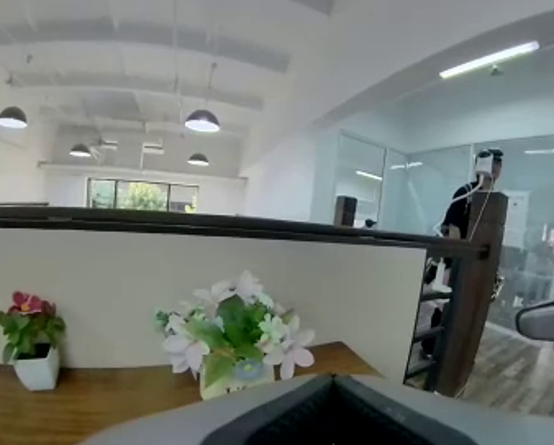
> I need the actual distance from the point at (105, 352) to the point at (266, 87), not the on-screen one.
4.83 meters.
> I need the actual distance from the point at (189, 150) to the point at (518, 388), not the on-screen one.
6.43 meters.
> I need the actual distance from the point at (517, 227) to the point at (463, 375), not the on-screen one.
2.17 meters.
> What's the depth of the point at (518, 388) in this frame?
0.99 meters.
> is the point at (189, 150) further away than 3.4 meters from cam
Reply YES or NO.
YES.
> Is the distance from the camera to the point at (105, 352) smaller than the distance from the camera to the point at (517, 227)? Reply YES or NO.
YES.
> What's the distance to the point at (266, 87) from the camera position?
4.40 meters.
